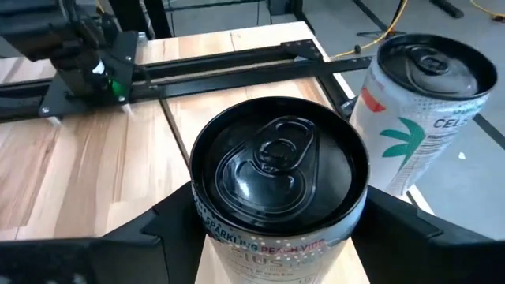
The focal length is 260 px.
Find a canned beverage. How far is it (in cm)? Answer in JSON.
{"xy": [279, 160], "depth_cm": 7.8}
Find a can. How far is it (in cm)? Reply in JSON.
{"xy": [430, 80], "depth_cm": 12.3}
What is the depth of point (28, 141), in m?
0.36
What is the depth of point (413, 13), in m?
2.29
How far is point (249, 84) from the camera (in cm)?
42.7
